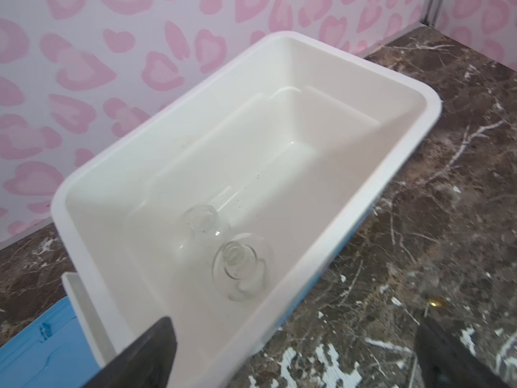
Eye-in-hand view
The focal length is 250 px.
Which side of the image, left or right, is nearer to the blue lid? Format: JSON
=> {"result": "left"}
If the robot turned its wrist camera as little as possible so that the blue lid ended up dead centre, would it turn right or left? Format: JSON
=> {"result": "left"}
